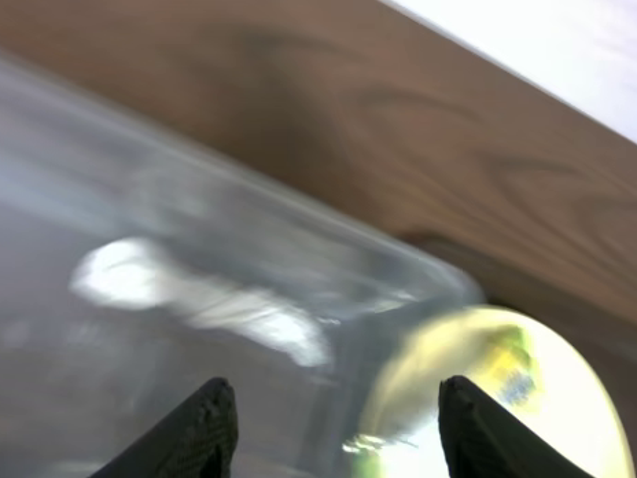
Is the point at (552, 157) more in the foreground than the point at (87, 166)?
a: No b: Yes
Answer: a
Can you tell how far the point at (393, 55) is from the camera?
a: 31 inches b: 48 inches c: 13 inches d: 20 inches
Answer: c
Quick one: depth of the point at (179, 50)?
a: 6 inches b: 11 inches
Answer: b
Please determine whether the point at (225, 242) is closer to the camera than the point at (630, 44).
a: No b: Yes
Answer: b
camera to the point at (85, 228) distance pls
a: 2 inches b: 5 inches c: 3 inches d: 9 inches
Answer: d
Measure how far the point at (393, 55) and the point at (87, 166) are from each other.
a: 19 inches b: 9 inches c: 41 inches
Answer: b
Distance of the point at (179, 50) relative to the point at (85, 228)?
a: 5 inches b: 10 inches
Answer: a
